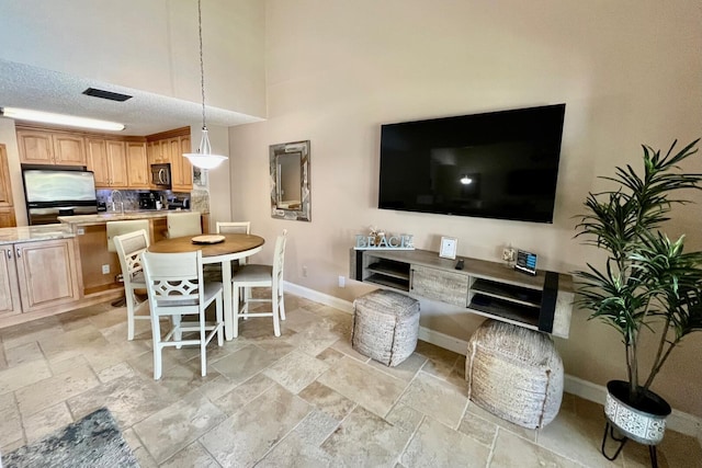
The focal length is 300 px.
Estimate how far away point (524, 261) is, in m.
2.139
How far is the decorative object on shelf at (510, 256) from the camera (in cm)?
230.5
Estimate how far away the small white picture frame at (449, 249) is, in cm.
251.0
